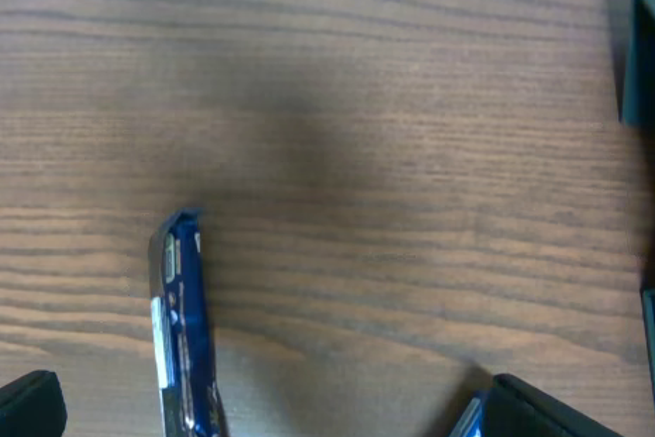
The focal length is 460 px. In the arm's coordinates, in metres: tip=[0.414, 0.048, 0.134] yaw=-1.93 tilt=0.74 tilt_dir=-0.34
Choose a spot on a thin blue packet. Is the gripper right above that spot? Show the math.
Thin blue packet: pixel (182, 334)
Going straight down, the gripper lands at: (270, 381)
Offset right in the picture ≈ -0.041 m
Offset up in the picture ≈ 0.022 m
Picture right, in the arm's axes = (cos(yaw), sin(yaw)) = (cos(-1.93), sin(-1.93)) = (-0.352, -0.936)
Picture up, in the arm's axes = (-sin(yaw), cos(yaw)) = (0.936, -0.352)
Move = offset right × picture right + offset up × picture up = -0.041 × (-0.352, -0.936) + 0.022 × (0.936, -0.352) = (0.035, 0.031) m
New position = tip + move = (0.414, 0.048) + (0.035, 0.031) = (0.449, 0.079) m
Length of the move = √(0.035² + 0.031²) = 0.047 m
Lined up (within 0.02 m)? 0.047 ≥ 0.02, so no
